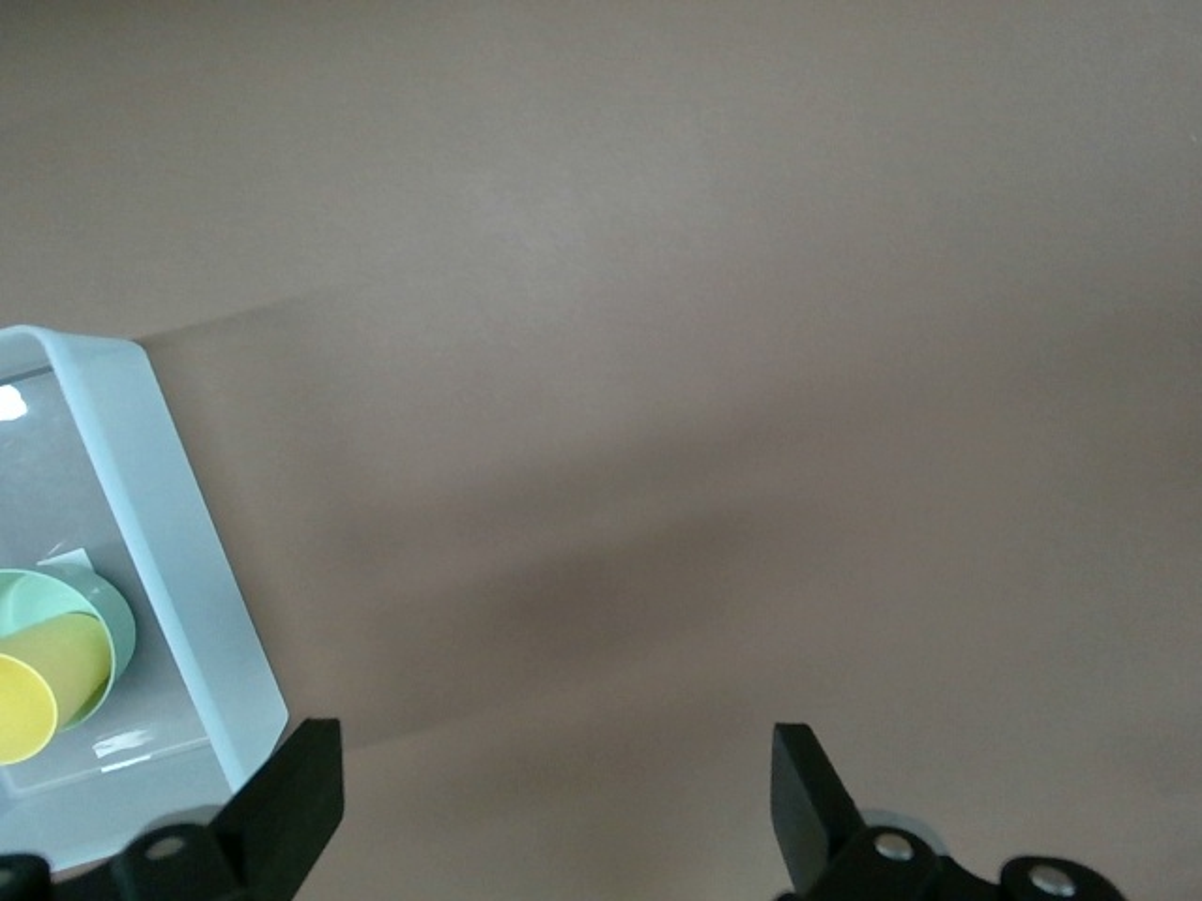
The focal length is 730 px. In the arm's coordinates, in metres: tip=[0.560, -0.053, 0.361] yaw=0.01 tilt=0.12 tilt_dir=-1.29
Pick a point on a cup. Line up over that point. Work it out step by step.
Cup: at (42, 693)
Going straight down, the gripper lands at: (576, 442)
Offset right in the picture ≈ -0.331 m
Offset up in the picture ≈ -0.130 m
Picture right, in the arm's axes = (cos(yaw), sin(yaw)) = (cos(0.01), sin(0.01)) = (1.000, 0.010)
Picture up, in the arm's axes = (-sin(yaw), cos(yaw)) = (-0.010, 1.000)
Move = offset right · picture right + offset up · picture up = -0.331 · (1.000, 0.010) + (-0.130) · (-0.010, 1.000) = (-0.330, -0.133) m
Goal = tip + move = (0.560, -0.053) + (-0.330, -0.133) = (0.230, -0.186) m
Length of the move = √((-0.330)² + (-0.133)²) = 0.356 m
Lined up before moving (within 0.02 m)? 0.356 ≥ 0.02, so no
